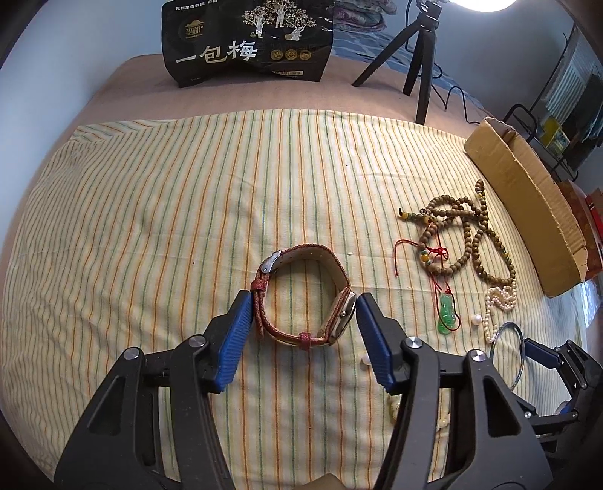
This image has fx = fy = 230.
1. depth check: the surface at [204, 159] beyond the watch at [305, 298]? Reply YES or NO.
YES
2. closer one? the surface at [129, 138] / the surface at [309, 407]
The surface at [309, 407]
3. What's the distance to the surface at [401, 112] from the camera position in millimetres?
292 millimeters
4. Tell me how far into the scene the surface at [221, 204] sits, measured from the camera. Answer in millimetres.
161 millimeters
5. At what distance from the camera does the surface at [370, 333] appear in millimetres?
91 millimeters
6. Taking depth into account, what's the distance between the watch at [305, 298] and the surface at [309, 407] in millimetres?
68 millimeters
7. What's the depth of the surface at [333, 121] in this frame in millimetres?
232 millimeters
